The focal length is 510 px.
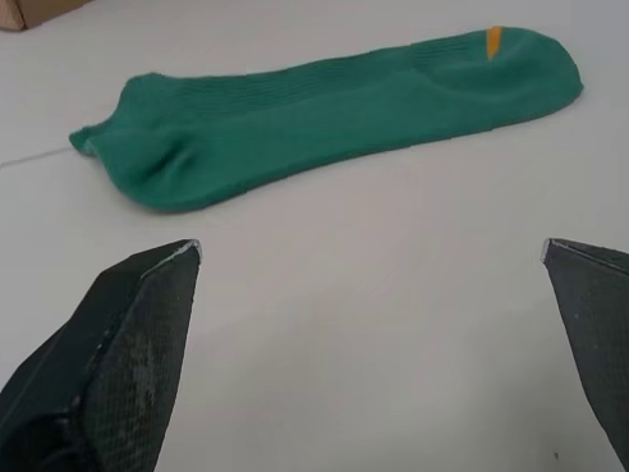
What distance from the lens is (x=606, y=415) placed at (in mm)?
79

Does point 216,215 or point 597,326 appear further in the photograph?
point 216,215

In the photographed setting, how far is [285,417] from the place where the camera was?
0.342 ft

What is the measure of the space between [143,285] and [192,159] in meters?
0.122

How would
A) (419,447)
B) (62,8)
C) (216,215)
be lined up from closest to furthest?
1. (419,447)
2. (216,215)
3. (62,8)

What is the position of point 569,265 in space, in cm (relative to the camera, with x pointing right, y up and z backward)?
(4.6, -0.5, -8.9)

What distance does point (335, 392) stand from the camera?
0.112m

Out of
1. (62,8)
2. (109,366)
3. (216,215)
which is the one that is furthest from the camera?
(62,8)

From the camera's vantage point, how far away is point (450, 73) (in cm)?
21.5

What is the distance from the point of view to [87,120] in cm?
22.3

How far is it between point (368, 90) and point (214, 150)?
0.073 m

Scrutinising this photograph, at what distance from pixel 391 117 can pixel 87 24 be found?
237 millimetres

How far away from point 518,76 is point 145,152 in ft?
0.515

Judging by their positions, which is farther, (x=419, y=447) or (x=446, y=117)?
(x=446, y=117)

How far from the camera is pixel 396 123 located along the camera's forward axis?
0.200m

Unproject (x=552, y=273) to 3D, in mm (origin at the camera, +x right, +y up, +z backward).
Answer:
(46, -7, -95)

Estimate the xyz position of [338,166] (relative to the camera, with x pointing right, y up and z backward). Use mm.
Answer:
(9, 26, -191)

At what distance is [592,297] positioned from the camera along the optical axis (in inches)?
3.22

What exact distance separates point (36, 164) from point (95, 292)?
0.159 metres

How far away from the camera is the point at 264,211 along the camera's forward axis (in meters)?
0.175

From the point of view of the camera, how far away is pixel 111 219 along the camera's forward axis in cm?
17.4

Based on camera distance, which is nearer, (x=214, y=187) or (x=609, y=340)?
(x=609, y=340)

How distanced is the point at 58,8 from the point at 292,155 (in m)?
0.246
